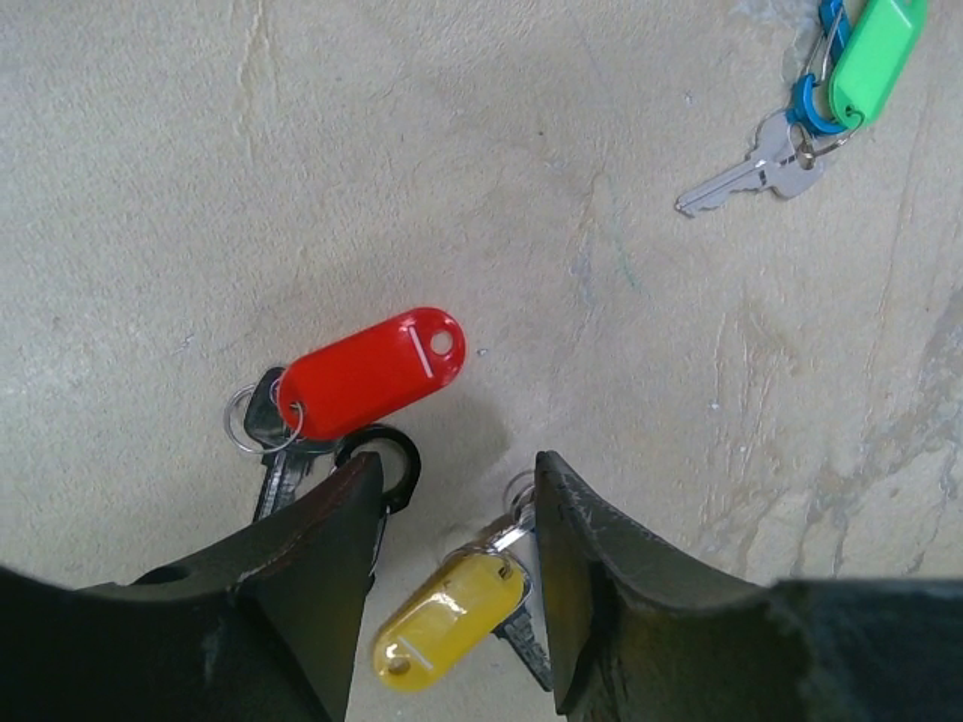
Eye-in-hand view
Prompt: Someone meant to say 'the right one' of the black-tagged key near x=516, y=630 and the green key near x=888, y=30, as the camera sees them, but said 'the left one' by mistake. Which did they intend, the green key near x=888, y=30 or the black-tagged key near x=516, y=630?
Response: The green key

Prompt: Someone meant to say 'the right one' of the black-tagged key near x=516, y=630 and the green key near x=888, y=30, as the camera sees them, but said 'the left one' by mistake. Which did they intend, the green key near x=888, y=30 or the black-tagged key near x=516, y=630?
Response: The green key

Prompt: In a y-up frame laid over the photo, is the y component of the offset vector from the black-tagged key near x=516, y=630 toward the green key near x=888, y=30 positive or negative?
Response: Positive

